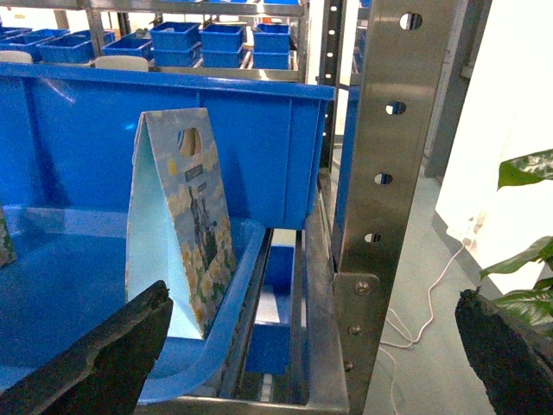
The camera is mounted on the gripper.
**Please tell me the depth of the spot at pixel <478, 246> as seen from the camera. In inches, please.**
61.1 inches

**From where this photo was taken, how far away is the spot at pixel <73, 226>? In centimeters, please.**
41.3 centimeters

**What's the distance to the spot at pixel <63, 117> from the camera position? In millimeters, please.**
388 millimeters

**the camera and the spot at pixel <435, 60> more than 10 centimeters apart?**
yes

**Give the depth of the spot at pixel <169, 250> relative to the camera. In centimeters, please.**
23.6 centimeters

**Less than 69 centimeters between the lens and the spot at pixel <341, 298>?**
yes

